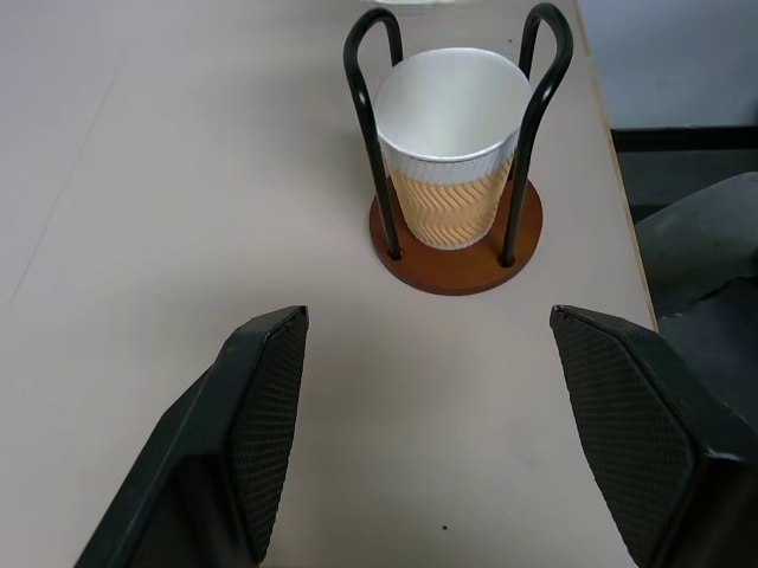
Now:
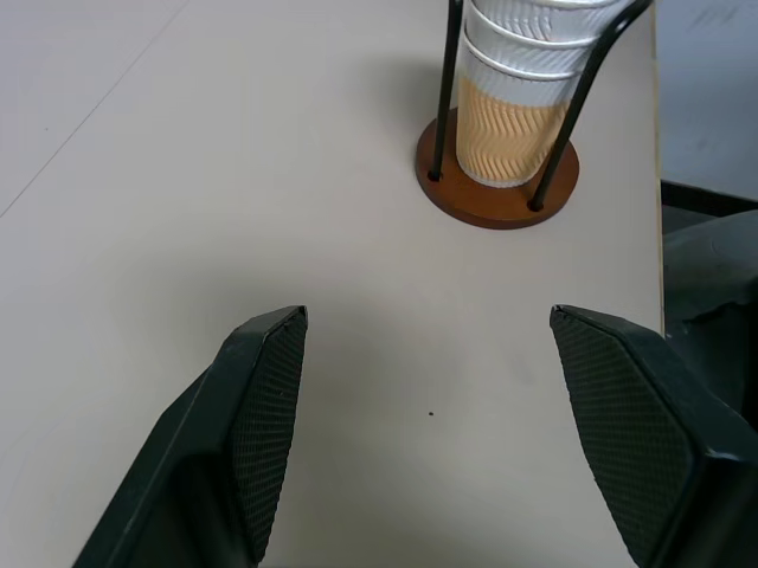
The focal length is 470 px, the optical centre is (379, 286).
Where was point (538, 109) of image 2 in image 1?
[477, 181]
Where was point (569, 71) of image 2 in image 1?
[498, 143]
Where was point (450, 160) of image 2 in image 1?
[407, 230]
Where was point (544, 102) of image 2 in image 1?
[481, 173]
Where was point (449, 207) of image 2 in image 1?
[417, 284]
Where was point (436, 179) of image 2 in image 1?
[397, 257]
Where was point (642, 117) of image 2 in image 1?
[596, 131]
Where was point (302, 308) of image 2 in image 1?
on the gripper
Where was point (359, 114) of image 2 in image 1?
[305, 198]
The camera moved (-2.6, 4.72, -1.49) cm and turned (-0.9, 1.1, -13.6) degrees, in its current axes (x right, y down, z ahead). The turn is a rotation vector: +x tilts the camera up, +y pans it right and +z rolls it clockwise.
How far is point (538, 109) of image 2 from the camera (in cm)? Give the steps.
Same point in image 1: (477, 181)
Lens distortion: small
With the camera's turn undone = (477, 181) rotated by (0.9, -1.1, 13.6) degrees = (491, 199)
Parallax in y = 199 - 109 = 90 px
Pixels from centre = 199 - 286 = -87 px
Depth = (focal length * move down - pixels from centre * move ahead) / parallax = (470 * 4.72 - (-87) * (-1.49)) / 90 = (2218.4 - 129.63) / 90 = 2088.77 / 90 = 23.2 cm
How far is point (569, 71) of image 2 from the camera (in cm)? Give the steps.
Same point in image 1: (498, 143)
Lens distortion: small
With the camera's turn undone = (498, 143) rotated by (0.9, -1.1, 13.6) degrees = (520, 167)
Parallax in y = 167 - 71 = 96 px
Pixels from centre = 167 - 286 = -119 px
Depth = (focal length * move down - pixels from centre * move ahead) / parallax = (470 * 4.72 - (-119) * (-1.49)) / 96 = (2218.4 - 177.31) / 96 = 2041.09 / 96 = 21.3 cm
